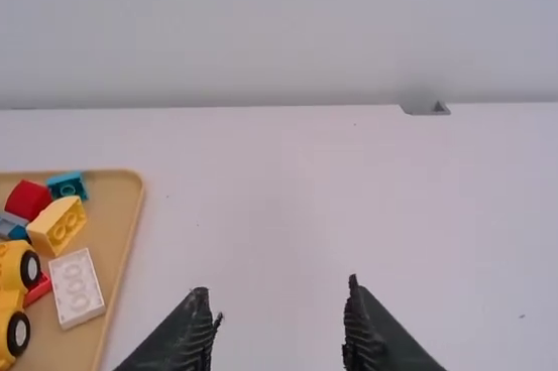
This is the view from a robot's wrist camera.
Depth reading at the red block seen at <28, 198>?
36.5 cm
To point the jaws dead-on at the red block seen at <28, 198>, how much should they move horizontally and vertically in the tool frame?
left by 23.0 cm; down by 11.5 cm
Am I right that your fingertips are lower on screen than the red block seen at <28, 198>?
yes
